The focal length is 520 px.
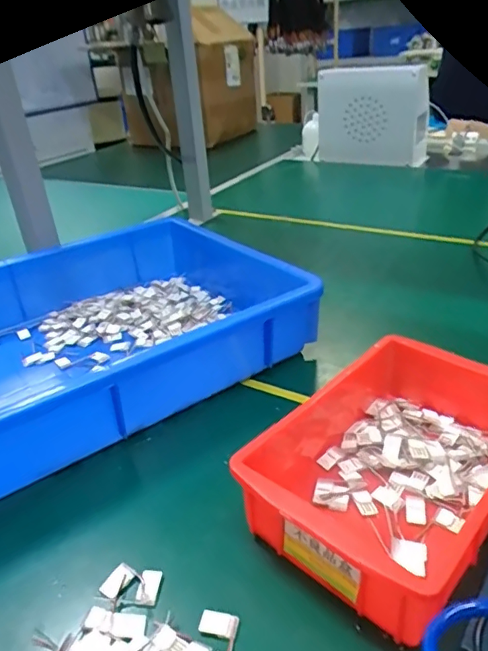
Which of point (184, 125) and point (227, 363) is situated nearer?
point (227, 363)

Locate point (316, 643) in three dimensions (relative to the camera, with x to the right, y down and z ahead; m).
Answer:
(0.039, 0.169, 0.275)

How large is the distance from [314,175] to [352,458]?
84.6 centimetres

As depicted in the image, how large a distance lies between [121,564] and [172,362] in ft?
0.47

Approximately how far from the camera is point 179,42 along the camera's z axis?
648 mm

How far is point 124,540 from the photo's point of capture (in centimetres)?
33.0

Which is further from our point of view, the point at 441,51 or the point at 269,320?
the point at 441,51

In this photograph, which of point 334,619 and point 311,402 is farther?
point 311,402

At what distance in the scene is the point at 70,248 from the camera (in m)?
0.55

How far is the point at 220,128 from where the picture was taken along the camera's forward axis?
4.019 feet

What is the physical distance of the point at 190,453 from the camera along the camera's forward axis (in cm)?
39.3

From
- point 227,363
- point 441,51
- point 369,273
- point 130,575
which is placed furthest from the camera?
point 441,51

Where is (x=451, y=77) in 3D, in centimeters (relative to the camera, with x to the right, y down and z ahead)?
(68.0, -81.0, 169.0)

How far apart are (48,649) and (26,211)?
17.99 inches

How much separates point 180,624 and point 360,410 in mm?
205

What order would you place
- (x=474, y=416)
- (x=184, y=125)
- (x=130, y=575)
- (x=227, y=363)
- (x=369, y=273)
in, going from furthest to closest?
(x=184, y=125) > (x=369, y=273) > (x=227, y=363) > (x=474, y=416) > (x=130, y=575)

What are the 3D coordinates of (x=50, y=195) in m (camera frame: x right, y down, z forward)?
(-0.210, -0.141, 0.560)

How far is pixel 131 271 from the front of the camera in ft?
2.09

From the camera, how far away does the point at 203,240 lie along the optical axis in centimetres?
62.9

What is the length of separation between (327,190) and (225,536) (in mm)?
902

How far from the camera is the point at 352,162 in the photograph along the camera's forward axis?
104.8cm

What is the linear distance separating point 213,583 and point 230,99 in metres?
1.14

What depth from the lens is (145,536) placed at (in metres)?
0.33
